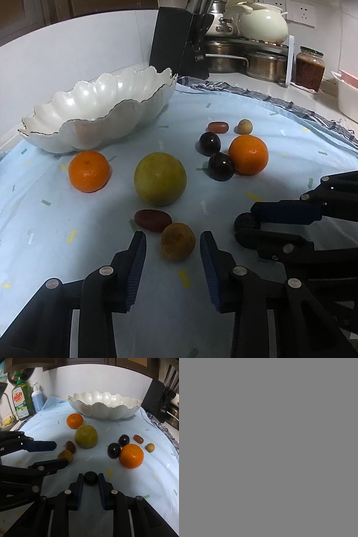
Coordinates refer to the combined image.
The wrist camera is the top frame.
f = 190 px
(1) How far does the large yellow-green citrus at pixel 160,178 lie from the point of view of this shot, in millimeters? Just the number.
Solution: 150
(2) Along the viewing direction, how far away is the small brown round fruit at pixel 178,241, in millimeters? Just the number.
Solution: 123
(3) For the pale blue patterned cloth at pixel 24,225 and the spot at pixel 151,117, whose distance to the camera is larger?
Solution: spot at pixel 151,117
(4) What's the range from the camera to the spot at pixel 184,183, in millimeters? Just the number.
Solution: 166
